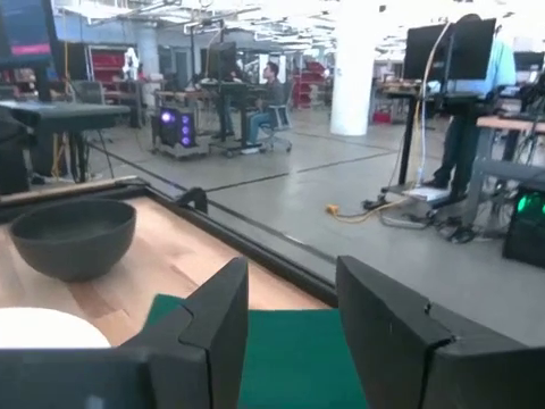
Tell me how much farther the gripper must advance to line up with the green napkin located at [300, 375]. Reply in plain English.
Around 14.4 cm forward.
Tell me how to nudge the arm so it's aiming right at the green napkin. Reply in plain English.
2.5 cm to the right and 18.7 cm down should do it.
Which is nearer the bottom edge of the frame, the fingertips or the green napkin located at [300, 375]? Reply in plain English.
The green napkin located at [300, 375] is nearer the bottom of the frame than the fingertips.
